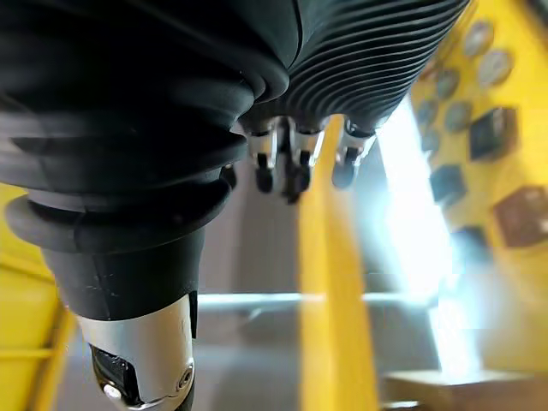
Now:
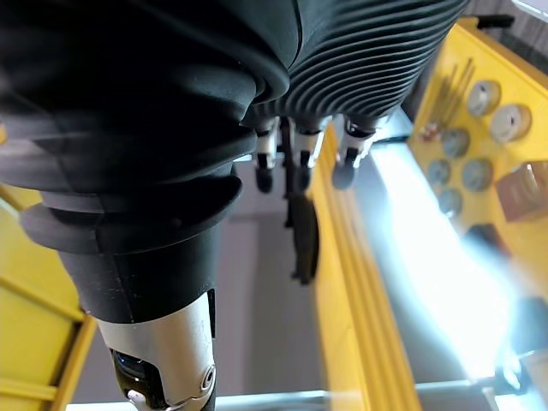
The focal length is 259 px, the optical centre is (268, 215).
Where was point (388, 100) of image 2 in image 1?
on the gripper
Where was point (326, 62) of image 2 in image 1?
on the gripper
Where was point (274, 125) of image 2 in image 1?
on the gripper
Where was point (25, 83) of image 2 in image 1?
on the gripper
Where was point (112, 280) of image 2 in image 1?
on the gripper
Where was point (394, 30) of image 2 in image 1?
on the gripper
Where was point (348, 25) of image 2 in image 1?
on the gripper
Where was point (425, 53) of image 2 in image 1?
on the gripper
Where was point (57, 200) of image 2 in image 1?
on the gripper
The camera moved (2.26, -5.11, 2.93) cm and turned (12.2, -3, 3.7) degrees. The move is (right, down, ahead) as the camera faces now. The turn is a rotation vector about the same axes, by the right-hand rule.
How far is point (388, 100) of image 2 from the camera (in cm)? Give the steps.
In image 1: it moves with the camera, so can't triangulate
Estimated depth ≈ 9.7 cm
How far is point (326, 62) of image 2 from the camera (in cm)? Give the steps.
In image 1: it moves with the camera, so can't triangulate
Estimated depth ≈ 8.0 cm
